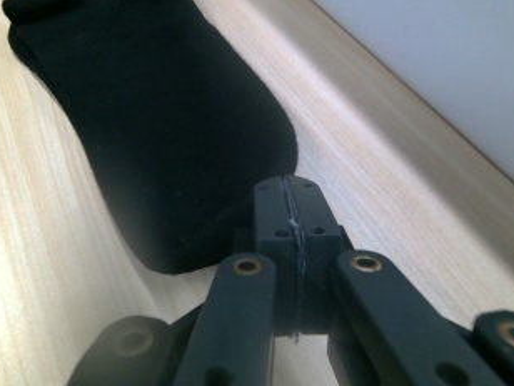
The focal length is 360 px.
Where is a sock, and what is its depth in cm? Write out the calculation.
Pixel: (179, 119)
Edge pixels: (84, 147), (237, 55)
Size in pixels = √((237 - 84)² + (147 - 55)²) = 179 px
Actual size ≈ 8.6 cm
Distance from the camera = focal length × actual size / size in pixels = 360 × 8.6 / 179 = 17.3 cm
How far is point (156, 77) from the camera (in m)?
0.178
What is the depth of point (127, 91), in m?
0.175
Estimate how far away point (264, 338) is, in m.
0.050
